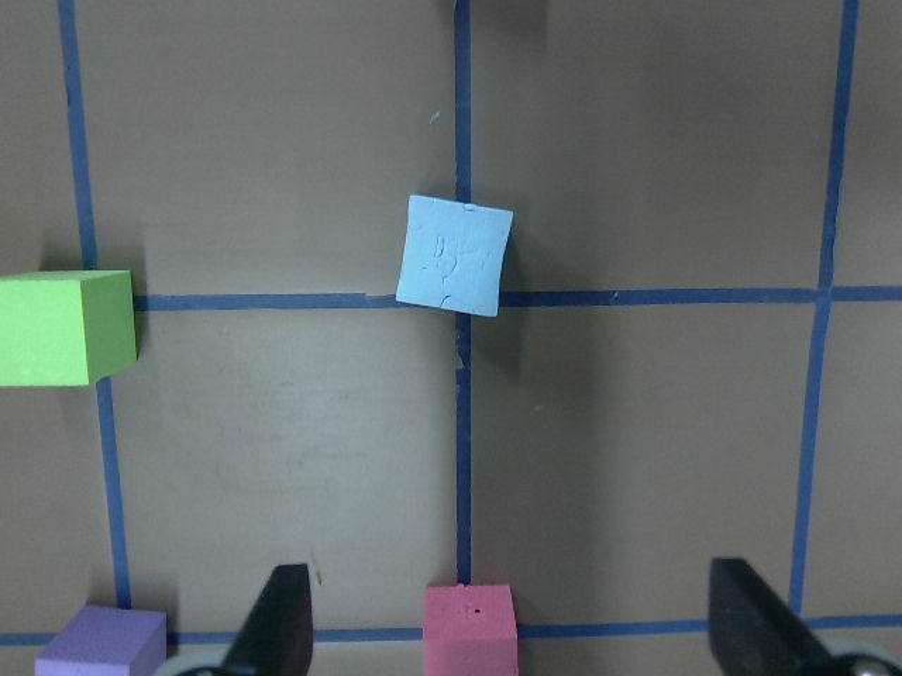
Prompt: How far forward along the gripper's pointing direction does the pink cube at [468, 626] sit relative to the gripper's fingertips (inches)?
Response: 9.6 inches.

